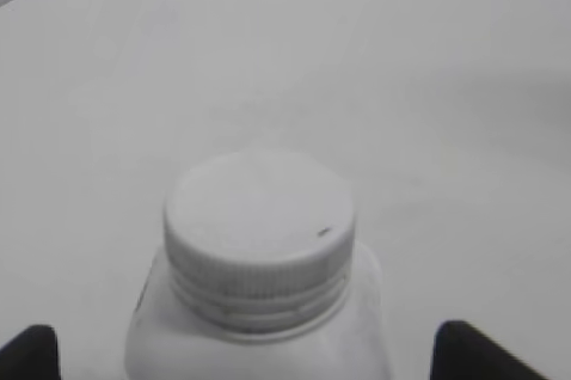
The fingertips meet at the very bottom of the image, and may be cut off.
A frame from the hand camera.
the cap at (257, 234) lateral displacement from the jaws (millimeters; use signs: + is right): +2
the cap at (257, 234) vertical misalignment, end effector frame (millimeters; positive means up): +29
